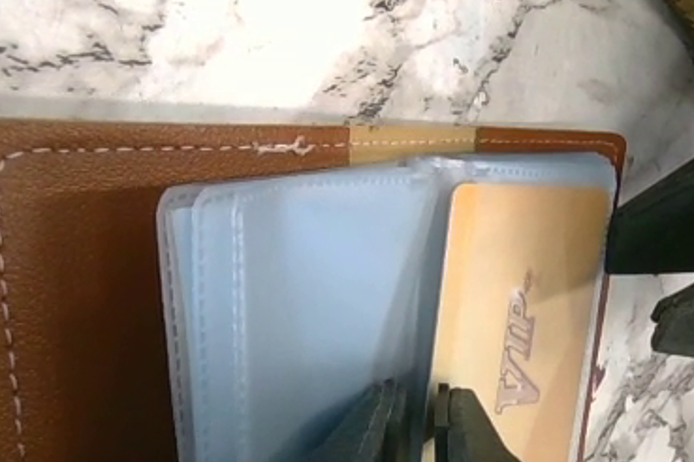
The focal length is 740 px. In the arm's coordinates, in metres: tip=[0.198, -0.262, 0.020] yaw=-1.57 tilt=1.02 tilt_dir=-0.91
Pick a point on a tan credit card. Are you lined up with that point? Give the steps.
Tan credit card: pixel (520, 293)
Where the gripper would land if lowered straight down: (420, 404)
Error right in the picture ≈ 0.027 m
Error up in the picture ≈ 0.017 m
Picture right, in the arm's axes = (cos(yaw), sin(yaw)) = (cos(-1.57), sin(-1.57)) = (0.001, -1.000)
Picture up, in the arm's axes = (-sin(yaw), cos(yaw)) = (1.000, 0.001)
Move = error right · picture right + error up · picture up = 0.027 · (0.001, -1.000) + 0.017 · (1.000, 0.001) = (0.017, -0.027) m
Target = tip + move = (0.198, -0.262) + (0.017, -0.027) = (0.215, -0.289) m
Length of the move = √(0.017² + (-0.027)²) = 0.032 m
Lined up (within 0.02 m)? 0.032 ≥ 0.02, so no
